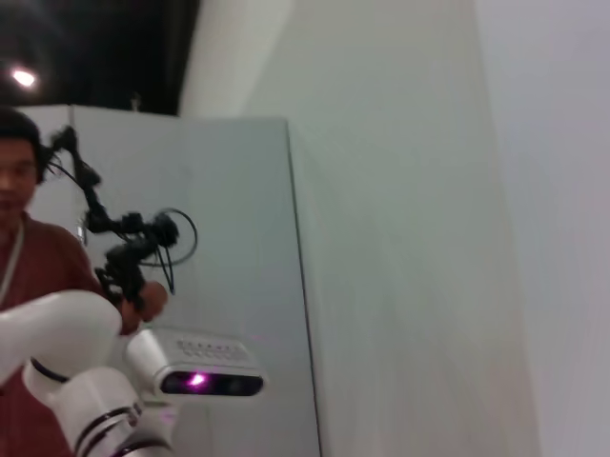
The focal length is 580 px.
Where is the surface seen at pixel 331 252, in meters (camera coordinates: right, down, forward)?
(0.068, 0.079, 1.987)

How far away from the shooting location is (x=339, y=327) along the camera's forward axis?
1.97 m

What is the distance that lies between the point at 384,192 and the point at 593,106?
3.192ft

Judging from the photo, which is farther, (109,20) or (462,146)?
(109,20)

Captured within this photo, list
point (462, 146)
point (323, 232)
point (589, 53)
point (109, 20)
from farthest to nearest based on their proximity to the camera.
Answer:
point (109, 20), point (323, 232), point (462, 146), point (589, 53)

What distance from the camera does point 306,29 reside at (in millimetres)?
2086

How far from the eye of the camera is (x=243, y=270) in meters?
2.23

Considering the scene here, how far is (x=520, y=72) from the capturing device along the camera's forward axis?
73.0 centimetres

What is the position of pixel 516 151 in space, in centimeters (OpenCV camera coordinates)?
(26.4, -10.1, 74.8)

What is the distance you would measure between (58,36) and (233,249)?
14.920ft

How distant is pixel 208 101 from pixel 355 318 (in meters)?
2.54

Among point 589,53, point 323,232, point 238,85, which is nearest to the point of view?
point 589,53

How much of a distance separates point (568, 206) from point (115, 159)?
1.78 meters

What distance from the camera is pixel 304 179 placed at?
7.224 feet

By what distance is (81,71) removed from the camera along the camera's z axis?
5.79m

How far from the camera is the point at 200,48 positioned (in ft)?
13.42

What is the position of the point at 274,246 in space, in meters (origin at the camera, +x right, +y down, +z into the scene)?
(-0.144, 0.064, 2.277)

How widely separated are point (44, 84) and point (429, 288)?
17.759ft

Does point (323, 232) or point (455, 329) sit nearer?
point (455, 329)

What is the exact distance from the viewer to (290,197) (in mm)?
2313

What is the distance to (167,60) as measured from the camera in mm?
5771

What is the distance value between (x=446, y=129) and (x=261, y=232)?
1.11 m

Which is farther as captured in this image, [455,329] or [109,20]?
[109,20]
